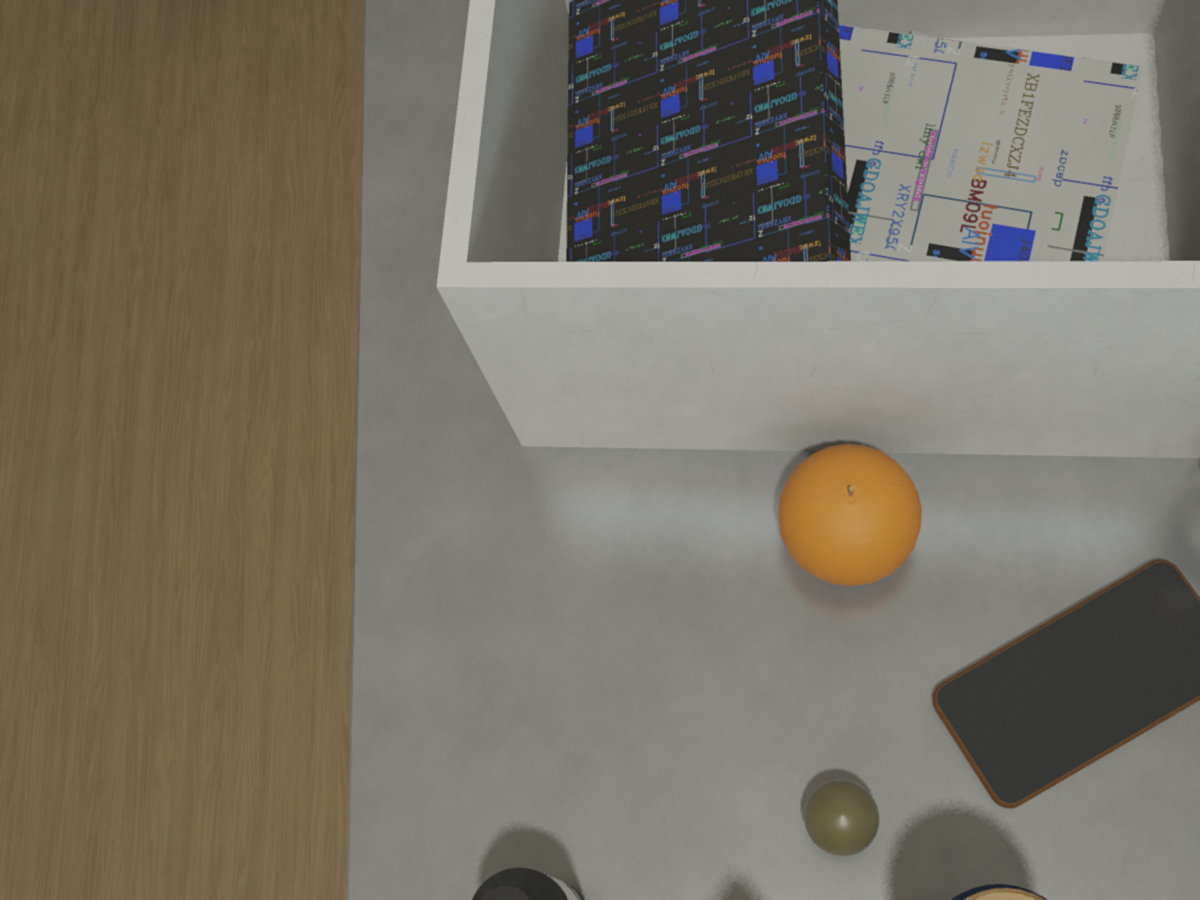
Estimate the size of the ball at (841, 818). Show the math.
Actual size: about 3.9 cm
Edge pixels: (814, 790), (868, 845)
Apparent size = sqrt((868 - 814)^2 + (845 - 790)^2) = 77 px
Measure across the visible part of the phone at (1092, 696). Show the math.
Actual size: about 7.5 cm
Edge pixels: (1048, 621), (1121, 745)
Apparent size = sqrt((1121 - 1048)^2 + (745 - 621)^2) = 144 px
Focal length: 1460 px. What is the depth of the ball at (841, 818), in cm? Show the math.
Distance from the camera = focal length * actual size / apparent size = 1460 * 3.9 / 77 = 73.9 cm
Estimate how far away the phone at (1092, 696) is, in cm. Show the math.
Distance from the camera = focal length * actual size / apparent size = 1460 * 7.5 / 144 = 76.0 cm
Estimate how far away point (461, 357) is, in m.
0.92
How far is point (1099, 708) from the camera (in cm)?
78.9
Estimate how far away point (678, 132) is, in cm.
78.8
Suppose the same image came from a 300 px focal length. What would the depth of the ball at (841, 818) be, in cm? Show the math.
Distance from the camera = focal length * actual size / apparent size = 300 * 3.9 / 77 = 15.2 cm
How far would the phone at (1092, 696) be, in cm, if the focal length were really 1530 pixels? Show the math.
Distance from the camera = focal length * actual size / apparent size = 1530 * 7.5 / 144 = 79.7 cm
